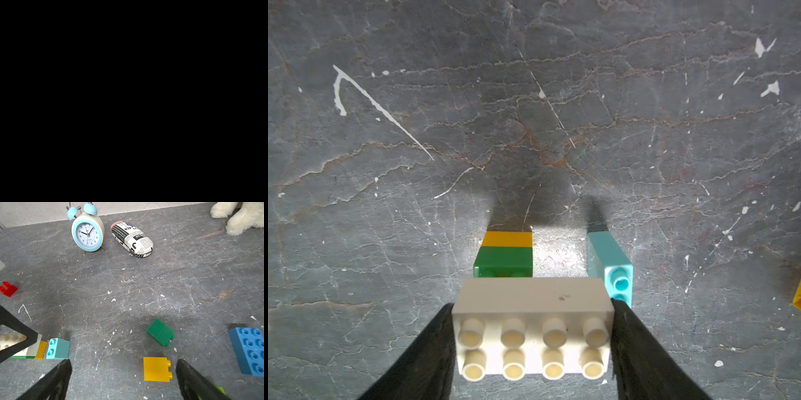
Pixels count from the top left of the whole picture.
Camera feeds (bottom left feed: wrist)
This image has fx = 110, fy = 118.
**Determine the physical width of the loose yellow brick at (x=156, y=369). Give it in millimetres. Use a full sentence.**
For the loose yellow brick at (x=156, y=369), the width is 39 millimeters.

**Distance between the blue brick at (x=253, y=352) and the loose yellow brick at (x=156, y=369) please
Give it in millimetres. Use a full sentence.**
A string stretched from the blue brick at (x=253, y=352) to the loose yellow brick at (x=156, y=369) would measure 142 millimeters.

